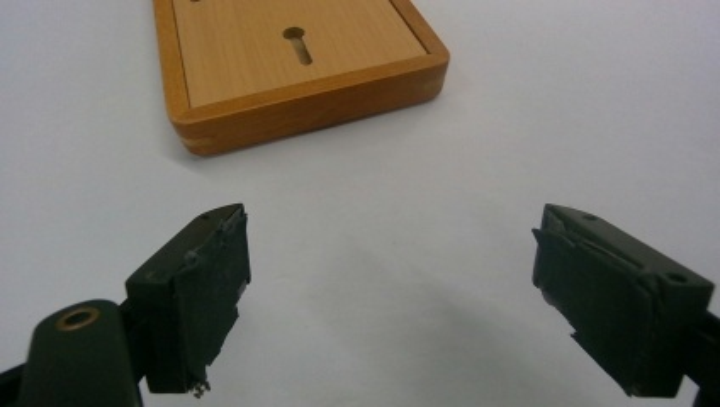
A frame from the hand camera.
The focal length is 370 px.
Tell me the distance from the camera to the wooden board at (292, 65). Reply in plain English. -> From the viewpoint of this photo, the wooden board at (292, 65) is 0.157 m away.
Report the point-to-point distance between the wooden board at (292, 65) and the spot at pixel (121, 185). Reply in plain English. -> Going straight from the wooden board at (292, 65) to the spot at pixel (121, 185) covers 0.086 m.
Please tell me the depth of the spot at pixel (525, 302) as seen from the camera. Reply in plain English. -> From where the picture was taken, the spot at pixel (525, 302) is about 0.128 m away.
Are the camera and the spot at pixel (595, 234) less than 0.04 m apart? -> No
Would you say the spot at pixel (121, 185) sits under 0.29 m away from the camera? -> Yes
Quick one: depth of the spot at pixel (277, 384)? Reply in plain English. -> The estimated depth of the spot at pixel (277, 384) from the camera is 0.114 m.
